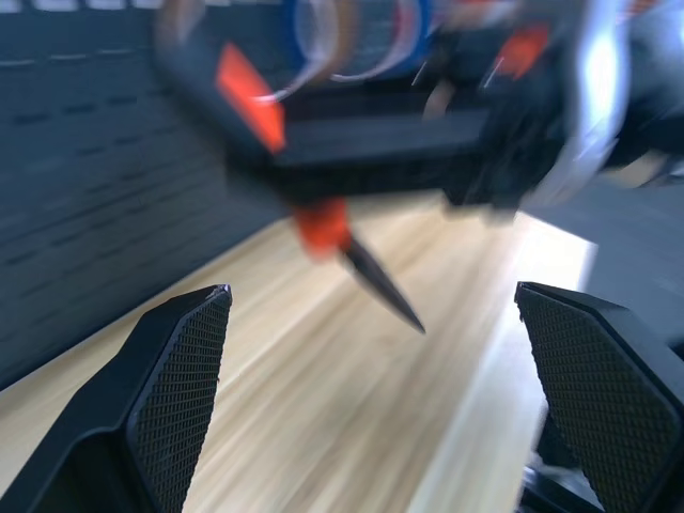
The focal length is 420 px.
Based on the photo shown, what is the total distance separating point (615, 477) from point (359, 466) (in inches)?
8.47

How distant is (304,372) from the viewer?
0.30m

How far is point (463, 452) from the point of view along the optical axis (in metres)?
0.28

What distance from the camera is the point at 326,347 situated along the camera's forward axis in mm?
322

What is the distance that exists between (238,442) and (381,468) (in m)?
0.09

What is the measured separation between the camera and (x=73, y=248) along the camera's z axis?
0.881 ft

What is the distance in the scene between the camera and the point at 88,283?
0.29m

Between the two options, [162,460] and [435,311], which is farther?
[435,311]

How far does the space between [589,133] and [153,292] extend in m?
0.32

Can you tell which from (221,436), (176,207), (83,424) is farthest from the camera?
(176,207)

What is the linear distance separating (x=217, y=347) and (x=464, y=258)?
0.37 metres

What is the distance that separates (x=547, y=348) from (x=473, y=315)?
0.29 m

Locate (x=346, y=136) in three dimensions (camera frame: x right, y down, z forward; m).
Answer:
(0.001, -0.031, 0.109)

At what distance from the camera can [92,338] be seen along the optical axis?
0.29 meters

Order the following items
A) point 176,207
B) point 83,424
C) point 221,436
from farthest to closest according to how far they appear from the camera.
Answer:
point 176,207 > point 221,436 > point 83,424

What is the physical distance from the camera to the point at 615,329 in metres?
0.07

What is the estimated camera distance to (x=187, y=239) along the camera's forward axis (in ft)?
1.14

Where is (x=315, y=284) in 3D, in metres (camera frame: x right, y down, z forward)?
(-0.023, 0.024, 0.369)

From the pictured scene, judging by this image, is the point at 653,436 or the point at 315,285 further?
the point at 315,285

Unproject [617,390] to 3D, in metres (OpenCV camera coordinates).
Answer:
(0.045, 0.022, 0.068)

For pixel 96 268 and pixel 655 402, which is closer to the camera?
pixel 655 402

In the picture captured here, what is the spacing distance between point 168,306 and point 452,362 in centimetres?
28.5

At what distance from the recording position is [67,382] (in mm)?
266
